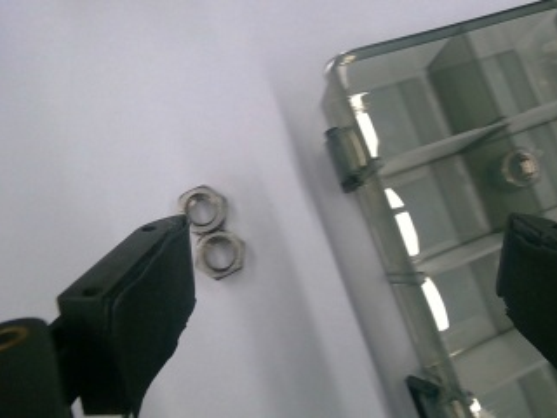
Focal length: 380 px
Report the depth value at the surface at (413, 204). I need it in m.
Roughly 0.190 meters.
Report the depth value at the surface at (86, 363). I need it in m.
Roughly 0.065 meters.
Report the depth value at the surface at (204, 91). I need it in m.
Roughly 0.194 meters.
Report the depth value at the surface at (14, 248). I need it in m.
Roughly 0.176 meters.
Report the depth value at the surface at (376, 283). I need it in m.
Roughly 0.184 meters.
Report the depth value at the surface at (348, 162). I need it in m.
Roughly 0.160 meters.
